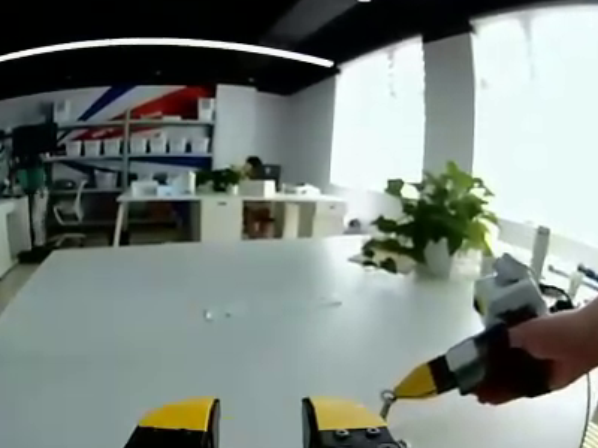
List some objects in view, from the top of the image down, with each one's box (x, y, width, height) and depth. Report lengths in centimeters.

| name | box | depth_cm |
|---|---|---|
| white storage box | [130, 136, 18, 18] | 505.6 |
| green potted plant | [362, 161, 134, 117] | 81.2 |
| green potted plant | [196, 166, 48, 27] | 356.5 |
| white office chair | [52, 179, 35, 67] | 406.9 |
| white storage box | [239, 181, 38, 16] | 334.9 |
| white desk | [112, 191, 235, 55] | 320.0 |
| white cabinet | [194, 196, 48, 46] | 314.8 |
| white cabinet | [299, 202, 48, 35] | 341.9 |

